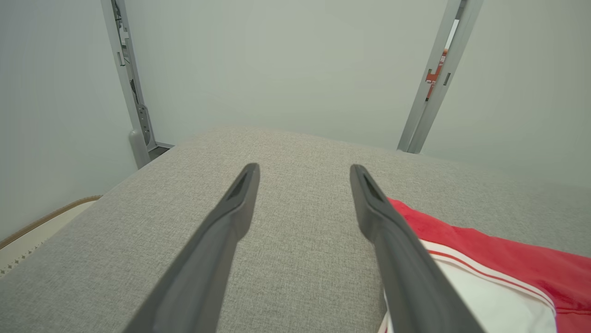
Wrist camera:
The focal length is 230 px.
> Let me know the depth of the garment at (498, 259). Tell me briefly.
Depth: 223 mm.
> Looking at this photo, what's the depth of the metal post at (437, 77)? Tell me briefly.
Looks like 635 mm.
> If I drew a straight line from the spot at (187, 186) to the garment at (498, 259), how long would it be? Tell me briefly.
Somewhere around 369 mm.
> How far does the spot at (361, 97) lie from the point of view of this shot? Tell me briefly.
699 mm, roughly.
